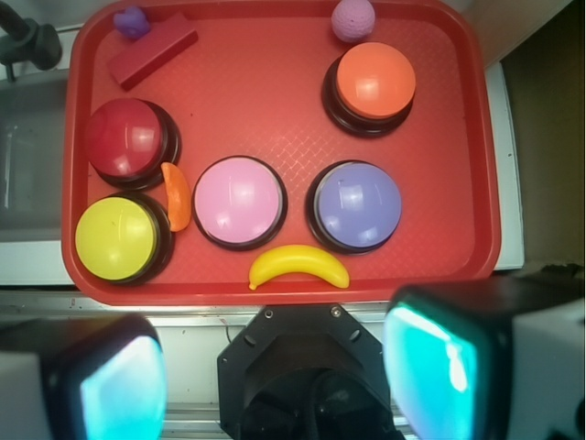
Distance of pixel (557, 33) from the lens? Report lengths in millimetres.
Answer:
234
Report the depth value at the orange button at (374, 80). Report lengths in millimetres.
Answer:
261
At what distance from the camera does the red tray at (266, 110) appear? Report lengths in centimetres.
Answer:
29.6
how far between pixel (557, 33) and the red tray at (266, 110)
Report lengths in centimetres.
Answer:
28.0
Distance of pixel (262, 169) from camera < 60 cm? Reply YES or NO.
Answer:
YES
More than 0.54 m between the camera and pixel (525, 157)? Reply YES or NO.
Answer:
NO
